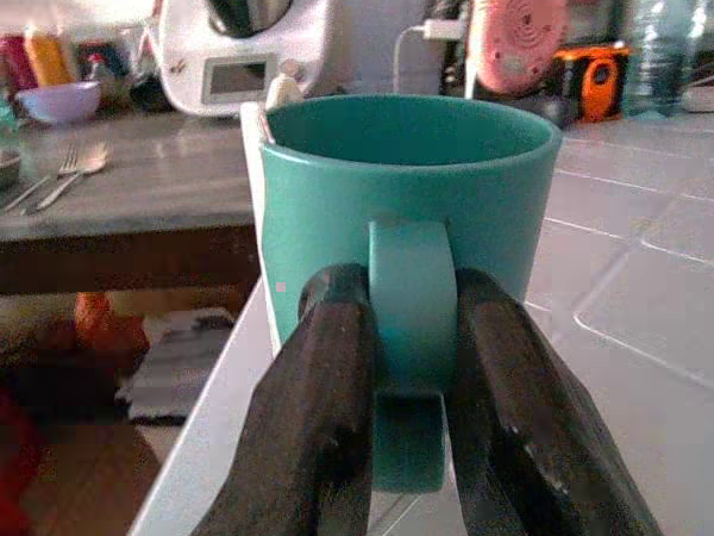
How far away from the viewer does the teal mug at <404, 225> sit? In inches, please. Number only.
3.6
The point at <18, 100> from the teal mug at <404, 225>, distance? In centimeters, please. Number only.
108.1
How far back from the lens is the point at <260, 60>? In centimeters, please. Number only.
78.1
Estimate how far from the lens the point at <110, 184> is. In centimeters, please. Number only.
53.7
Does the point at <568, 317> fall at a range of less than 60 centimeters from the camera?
yes
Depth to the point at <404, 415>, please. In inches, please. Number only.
3.4
